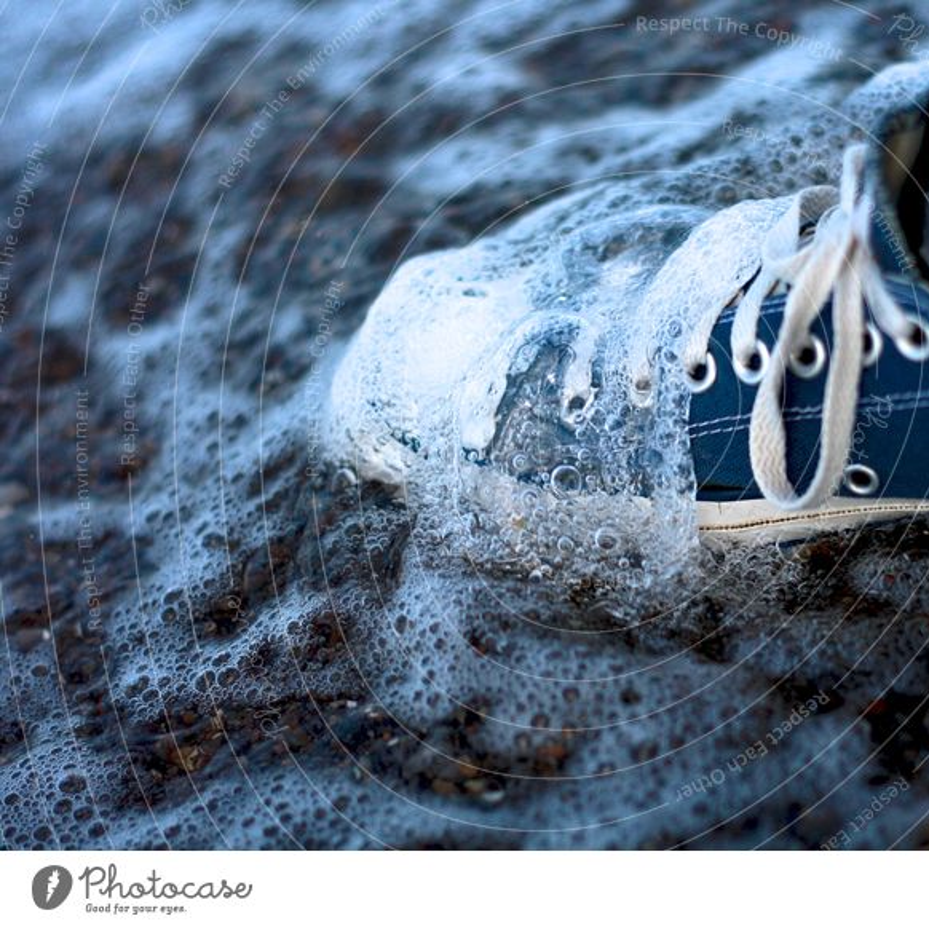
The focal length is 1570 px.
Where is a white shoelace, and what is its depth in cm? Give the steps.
Location: (803, 305)
Edges: (778, 506), (848, 149)
Size in the image = √((848 − 778)² + (506 − 149)²) = 364 px
Real size ≈ 9.5 cm
Distance = focal length × real size / size in the image = 1570 × 9.5 / 364 = 41.0 cm
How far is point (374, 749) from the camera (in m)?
0.445
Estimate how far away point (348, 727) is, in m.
0.450
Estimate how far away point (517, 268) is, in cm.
53.3
